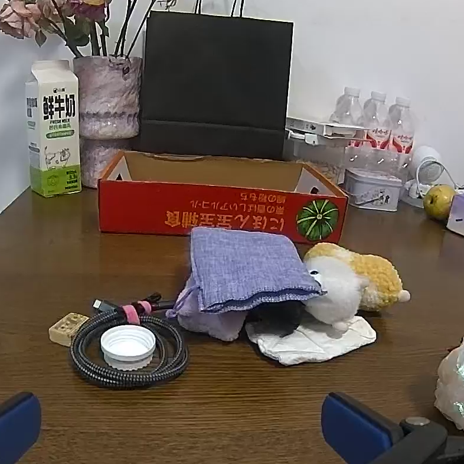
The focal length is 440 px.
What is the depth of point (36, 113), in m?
0.656
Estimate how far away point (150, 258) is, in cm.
50.5
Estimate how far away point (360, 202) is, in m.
0.773
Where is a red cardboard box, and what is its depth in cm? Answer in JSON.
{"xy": [146, 193], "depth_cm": 54.3}
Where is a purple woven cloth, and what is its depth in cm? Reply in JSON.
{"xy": [238, 270], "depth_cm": 34.1}
